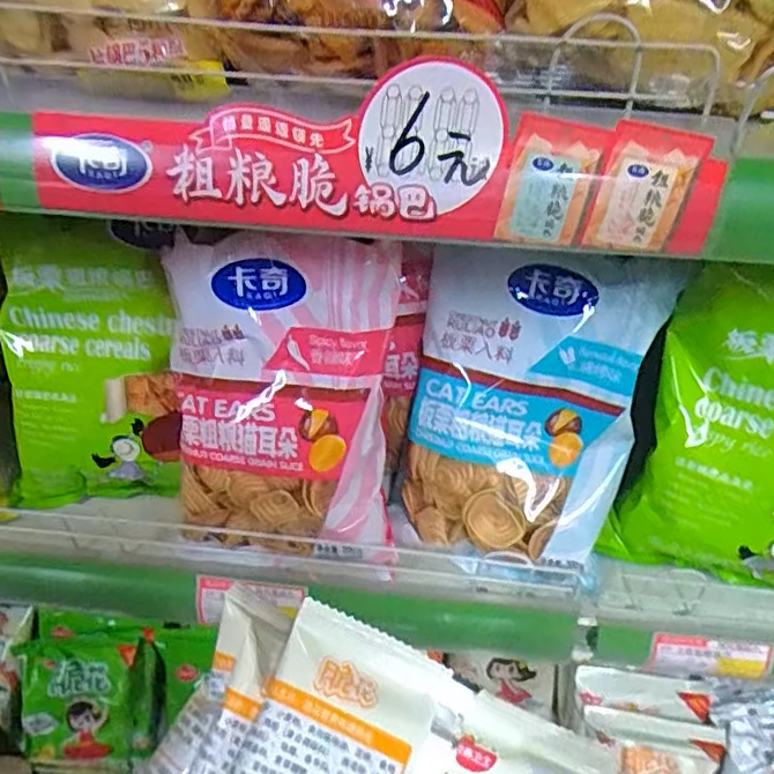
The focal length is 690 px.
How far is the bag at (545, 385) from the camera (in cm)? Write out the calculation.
Opposite edges: (568, 252), (521, 559)
Physical span ≈ 18.8 cm
Span in the image = √((568 − 521)² + (559 − 252)²) = 311 px
Distance from the camera = focal length × physical span ÷ span in the image = 690 × 18.8 ÷ 311 = 41.7 cm
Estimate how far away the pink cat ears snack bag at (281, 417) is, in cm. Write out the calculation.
Opposite edges: (277, 232), (277, 553)
Physical span ≈ 19.2 cm
Span in the image = 553 − 232 = 321 px
Distance from the camera = focal length × physical span ÷ span in the image = 690 × 19.2 ÷ 321 = 41.3 cm
